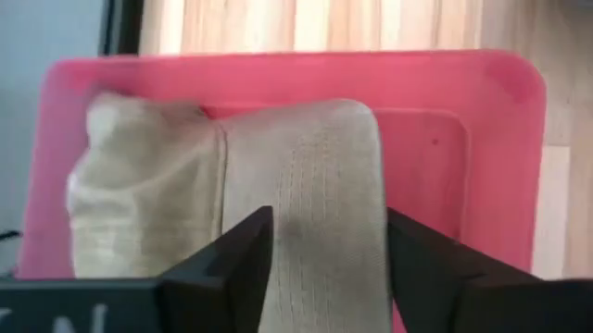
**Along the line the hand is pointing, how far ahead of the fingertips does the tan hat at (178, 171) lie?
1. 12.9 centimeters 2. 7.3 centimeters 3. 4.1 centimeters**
3

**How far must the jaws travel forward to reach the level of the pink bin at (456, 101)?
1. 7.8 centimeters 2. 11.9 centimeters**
1

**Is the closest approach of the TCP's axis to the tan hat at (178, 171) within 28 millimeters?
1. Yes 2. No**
2

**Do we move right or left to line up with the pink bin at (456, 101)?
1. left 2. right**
2

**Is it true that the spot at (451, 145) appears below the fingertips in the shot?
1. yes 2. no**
2

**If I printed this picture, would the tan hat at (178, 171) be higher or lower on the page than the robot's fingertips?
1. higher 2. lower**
1

